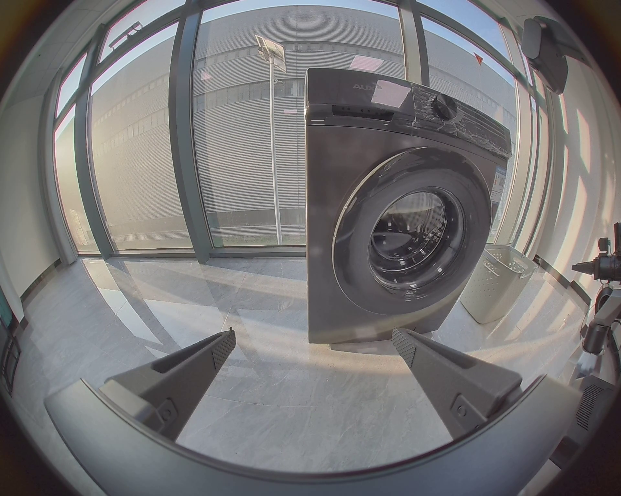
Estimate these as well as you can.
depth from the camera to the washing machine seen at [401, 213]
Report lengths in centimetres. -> approx. 39cm
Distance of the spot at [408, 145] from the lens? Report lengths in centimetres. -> approx. 28cm
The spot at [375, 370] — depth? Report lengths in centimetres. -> approx. 51cm
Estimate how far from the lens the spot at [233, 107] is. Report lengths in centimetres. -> approx. 77cm
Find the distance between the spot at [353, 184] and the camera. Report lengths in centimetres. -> approx. 33cm
